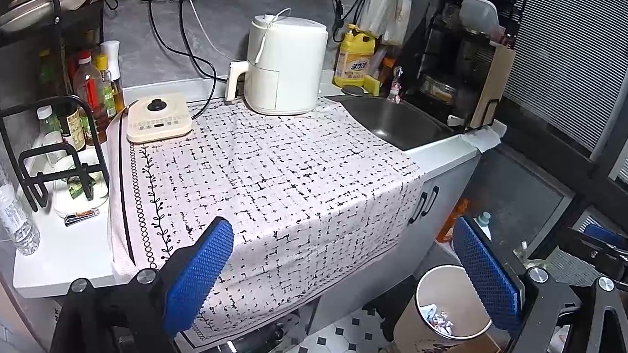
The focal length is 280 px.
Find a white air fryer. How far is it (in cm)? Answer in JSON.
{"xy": [286, 64], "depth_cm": 67.1}
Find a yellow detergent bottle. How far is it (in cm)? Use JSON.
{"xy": [355, 57], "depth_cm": 100.6}
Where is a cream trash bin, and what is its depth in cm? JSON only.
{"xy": [437, 317], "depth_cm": 71.8}
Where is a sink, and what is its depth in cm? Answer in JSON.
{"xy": [396, 121], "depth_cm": 105.9}
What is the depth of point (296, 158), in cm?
60.2
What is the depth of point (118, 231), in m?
0.313
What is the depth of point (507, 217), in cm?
100.4
